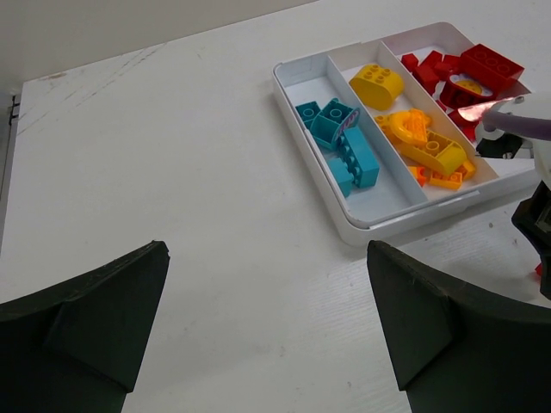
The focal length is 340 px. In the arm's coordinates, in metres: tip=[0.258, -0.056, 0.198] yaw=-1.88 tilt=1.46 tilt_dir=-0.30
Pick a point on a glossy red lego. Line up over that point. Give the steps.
Glossy red lego: at (491, 68)
Where the gripper would land: (292, 339)
Gap right in the image ~ 0.245 m
Gap up in the image ~ 0.282 m
Image right, in the arm's axes = (cos(yaw), sin(yaw)) = (cos(-1.88), sin(-1.88)) = (-0.304, -0.953)
Image up, in the arm's axes = (-sin(yaw), cos(yaw)) = (0.953, -0.304)
Move = gap right * image right + gap up * image up = 0.245 * (-0.304, -0.953) + 0.282 * (0.953, -0.304) = (0.194, -0.319) m
New position = tip + move = (0.258, -0.056) + (0.194, -0.319) = (0.452, -0.375) m
Length of the move = sqrt(0.194**2 + (-0.319)**2) = 0.373 m
Lined up before moving (within 0.02 m)? 0.373 >= 0.02, so no
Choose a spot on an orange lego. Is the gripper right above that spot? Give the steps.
Orange lego: at (452, 182)
Where the gripper would land: (292, 339)
Gap right in the image ~ 0.177 m
Gap up in the image ~ 0.151 m
Image right, in the arm's axes = (cos(yaw), sin(yaw)) = (cos(-1.88), sin(-1.88)) = (-0.304, -0.953)
Image up, in the arm's axes = (-sin(yaw), cos(yaw)) = (0.953, -0.304)
Move = gap right * image right + gap up * image up = 0.177 * (-0.304, -0.953) + 0.151 * (0.953, -0.304) = (0.090, -0.215) m
New position = tip + move = (0.258, -0.056) + (0.090, -0.215) = (0.348, -0.271) m
Length of the move = sqrt(0.090**2 + (-0.215)**2) = 0.233 m
Lined up (within 0.02 m)? 0.233 >= 0.02, so no
